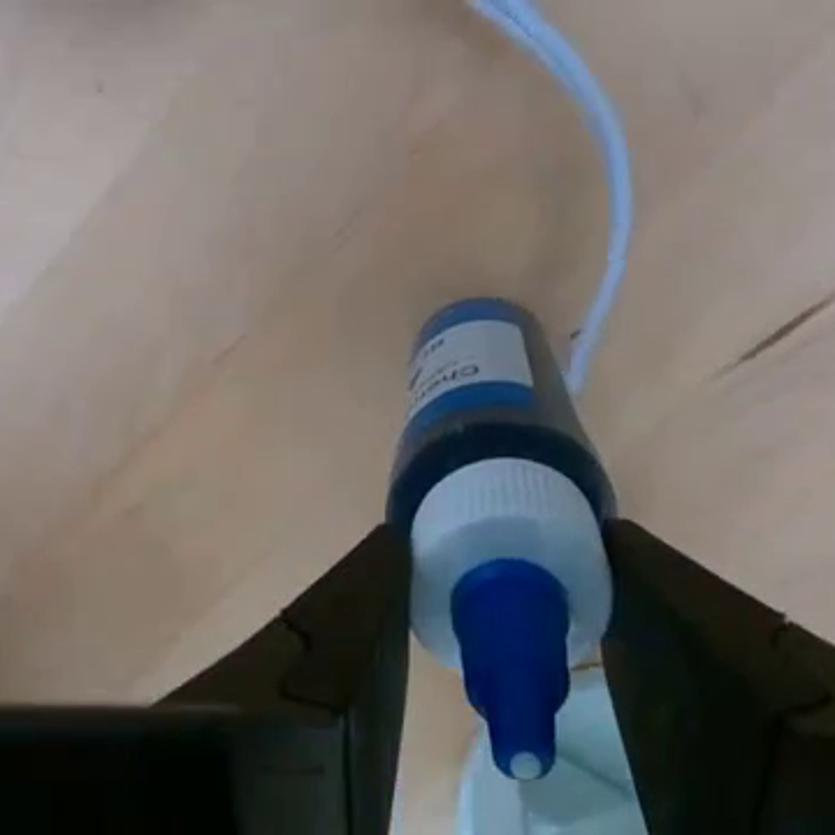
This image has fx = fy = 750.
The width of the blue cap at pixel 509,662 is 1.1 centimetres.
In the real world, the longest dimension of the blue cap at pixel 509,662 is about 2.4 centimetres.
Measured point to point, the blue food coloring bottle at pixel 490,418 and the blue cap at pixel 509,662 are 3.8 centimetres apart.
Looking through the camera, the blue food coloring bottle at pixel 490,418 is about 10.8 centimetres away.
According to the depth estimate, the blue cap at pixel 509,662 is 8.1 centimetres from the camera.
